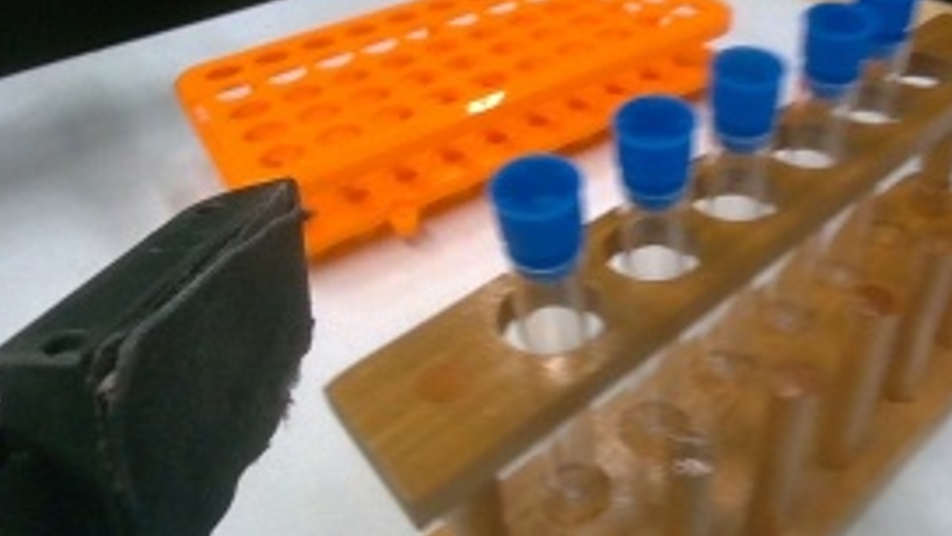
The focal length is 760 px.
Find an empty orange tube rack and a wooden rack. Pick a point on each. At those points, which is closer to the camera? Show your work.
Empty orange tube rack: pixel (453, 82), depth ≈ 32.8 cm
Wooden rack: pixel (680, 331), depth ≈ 16.2 cm
Compare the depths: 16.2 < 32.8
Answer: wooden rack
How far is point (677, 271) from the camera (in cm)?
16.5
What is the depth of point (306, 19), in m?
0.52
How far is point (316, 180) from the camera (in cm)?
27.9
